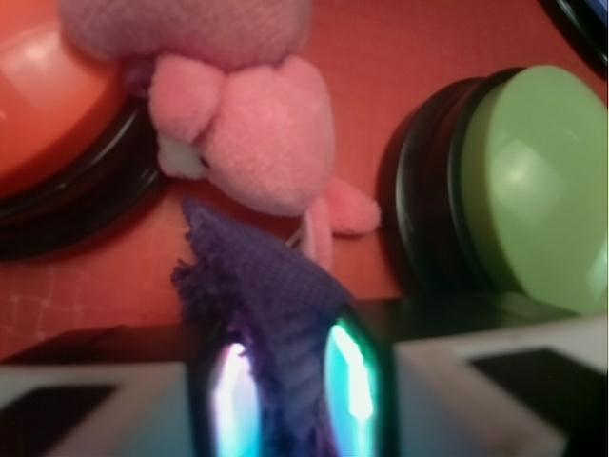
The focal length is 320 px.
Prompt: Tell me how far into the scene point (129, 266) sits, measured from the camera. (in cm)
Response: 8.2 centimetres.

Prompt: How far is point (188, 55) from me, looking through this camera? (in cm)
Response: 6.1 centimetres.

Prompt: What depth would a depth sensor at the camera report for point (456, 210)? (in cm)
Response: 7.2 centimetres.

Prompt: What distance separates point (582, 130) from the camera? (in cm)
Response: 7.5 centimetres.

Prompt: Length of the straight line joining point (188, 55) and point (371, 286)? (in cm)
Response: 7.4 centimetres.

Prompt: Less than 17 centimetres from the camera: is that where point (34, 284) is? Reply YES or NO.
Response: YES.

Prompt: If I'm looking through this camera, how far away is point (605, 157)? (in cm)
Response: 7.6 centimetres.

